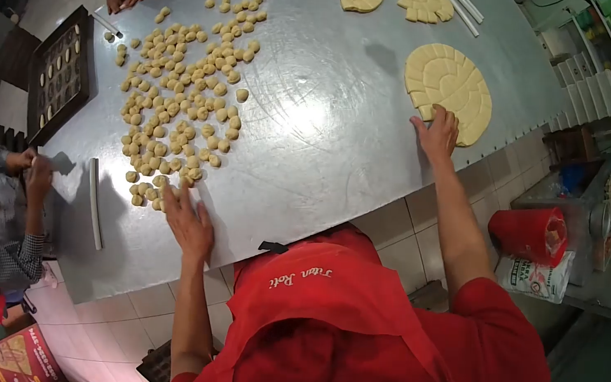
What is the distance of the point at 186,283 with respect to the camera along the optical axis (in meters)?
0.466

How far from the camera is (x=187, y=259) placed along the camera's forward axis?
1.639ft

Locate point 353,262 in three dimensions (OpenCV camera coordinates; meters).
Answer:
(0.072, 0.107, 0.369)

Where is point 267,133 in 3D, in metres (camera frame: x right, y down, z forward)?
(-0.092, -0.138, 0.594)

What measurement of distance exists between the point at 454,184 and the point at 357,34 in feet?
1.598

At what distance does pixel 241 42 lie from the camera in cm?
60.1

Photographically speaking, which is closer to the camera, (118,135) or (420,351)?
(420,351)

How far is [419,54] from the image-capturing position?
0.614 meters

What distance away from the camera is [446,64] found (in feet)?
1.997

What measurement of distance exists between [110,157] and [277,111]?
0.501 metres

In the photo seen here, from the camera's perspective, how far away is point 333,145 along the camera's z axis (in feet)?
1.985

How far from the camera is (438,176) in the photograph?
524mm

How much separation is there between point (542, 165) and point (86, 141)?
2.783 meters

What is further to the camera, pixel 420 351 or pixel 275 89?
pixel 275 89

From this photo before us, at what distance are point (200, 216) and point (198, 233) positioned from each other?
0.042m

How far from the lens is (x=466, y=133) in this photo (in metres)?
0.610

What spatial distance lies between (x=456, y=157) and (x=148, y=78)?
35.77 inches

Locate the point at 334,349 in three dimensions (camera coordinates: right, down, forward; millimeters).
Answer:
(27, 153, 210)

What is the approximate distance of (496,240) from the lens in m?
1.456

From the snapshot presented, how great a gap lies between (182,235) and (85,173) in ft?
1.395
